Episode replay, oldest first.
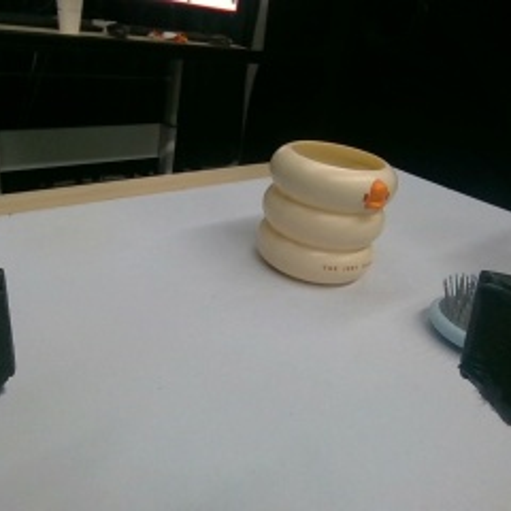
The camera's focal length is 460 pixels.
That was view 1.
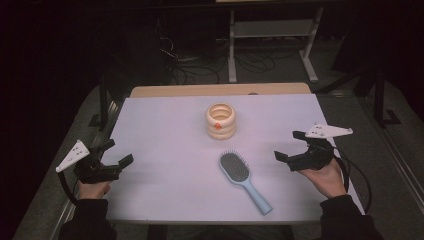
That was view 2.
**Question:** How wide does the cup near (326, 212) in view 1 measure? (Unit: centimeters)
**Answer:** 9.8 cm

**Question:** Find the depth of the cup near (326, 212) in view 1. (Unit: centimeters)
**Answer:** 35.4 cm

